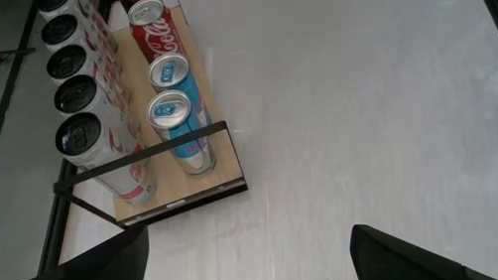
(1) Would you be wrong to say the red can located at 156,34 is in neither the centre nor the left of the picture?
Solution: Yes
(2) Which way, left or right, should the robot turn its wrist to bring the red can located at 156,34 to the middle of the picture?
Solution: Left
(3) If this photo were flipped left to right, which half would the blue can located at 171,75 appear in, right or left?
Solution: Right
